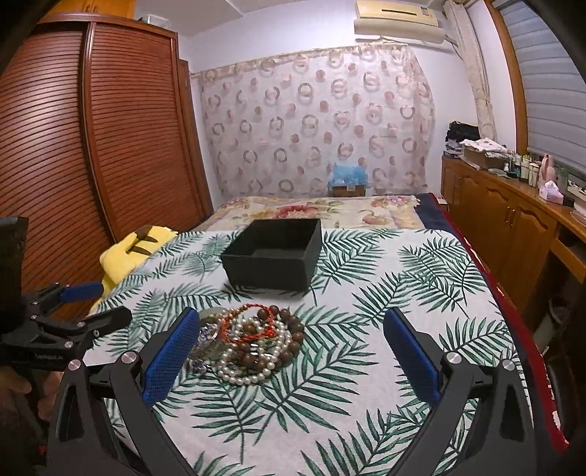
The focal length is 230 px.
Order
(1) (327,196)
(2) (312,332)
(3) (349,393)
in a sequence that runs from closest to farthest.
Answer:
(3) (349,393)
(2) (312,332)
(1) (327,196)

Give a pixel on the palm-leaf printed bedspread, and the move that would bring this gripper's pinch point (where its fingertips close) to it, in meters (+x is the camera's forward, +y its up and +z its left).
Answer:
[385,293], offset (0.155, -0.026, -0.125)

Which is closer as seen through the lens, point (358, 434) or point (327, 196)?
point (358, 434)

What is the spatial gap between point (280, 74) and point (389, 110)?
3.579 feet

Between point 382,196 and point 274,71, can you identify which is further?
point 274,71

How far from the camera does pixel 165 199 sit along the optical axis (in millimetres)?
1137

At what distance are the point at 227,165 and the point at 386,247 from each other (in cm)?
226.4

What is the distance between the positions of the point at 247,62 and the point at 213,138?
3.019 ft

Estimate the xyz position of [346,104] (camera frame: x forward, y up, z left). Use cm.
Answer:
(176.5, 133.5, -51.0)

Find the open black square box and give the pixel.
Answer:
(273,253)

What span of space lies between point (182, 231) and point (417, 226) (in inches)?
53.48

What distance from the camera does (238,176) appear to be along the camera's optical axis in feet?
7.58

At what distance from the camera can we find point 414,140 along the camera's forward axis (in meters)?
1.74

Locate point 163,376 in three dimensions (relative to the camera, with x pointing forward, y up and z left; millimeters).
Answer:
(67, -50, 50)

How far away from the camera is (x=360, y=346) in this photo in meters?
0.22

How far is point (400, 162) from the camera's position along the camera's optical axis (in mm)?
1880

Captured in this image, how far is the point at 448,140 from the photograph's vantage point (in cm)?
161.7

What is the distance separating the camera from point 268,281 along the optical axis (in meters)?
0.32

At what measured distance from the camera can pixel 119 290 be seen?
370 mm
